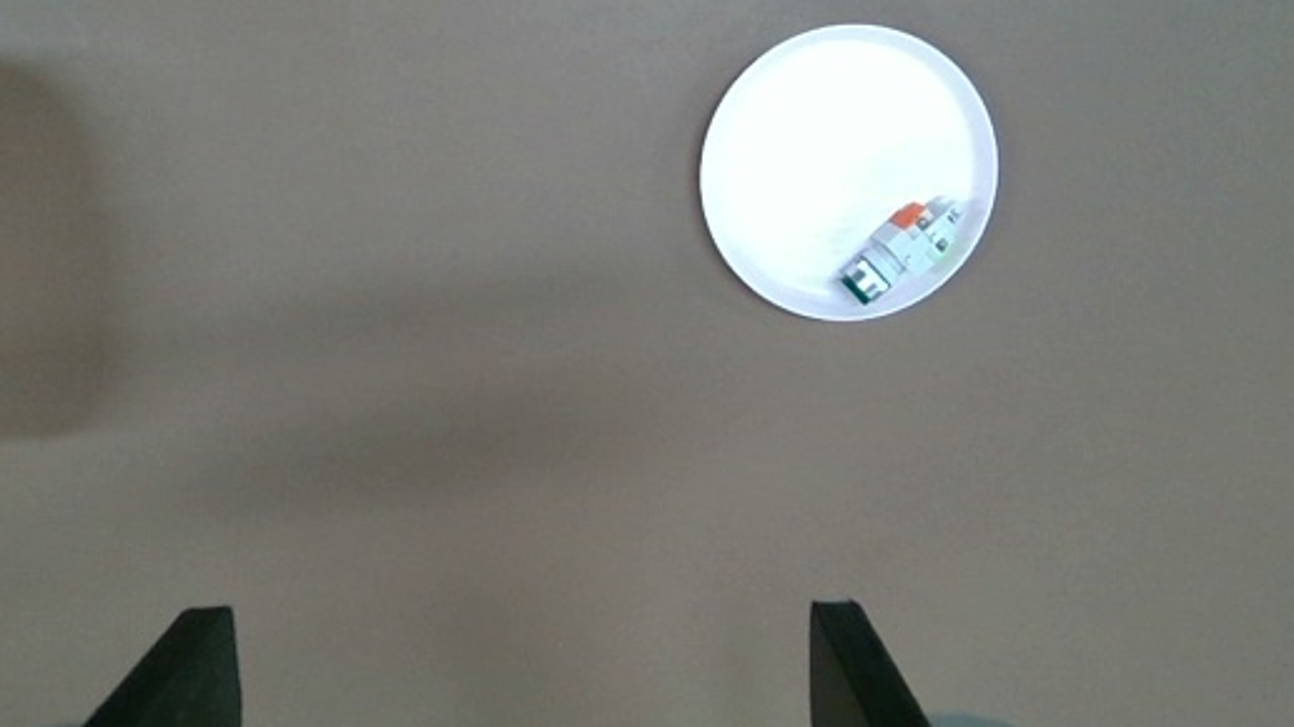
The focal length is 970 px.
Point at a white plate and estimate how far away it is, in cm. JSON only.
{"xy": [851, 126], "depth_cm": 60.9}
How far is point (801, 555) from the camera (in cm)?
66.4
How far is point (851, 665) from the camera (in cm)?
12.7
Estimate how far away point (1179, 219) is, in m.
0.62
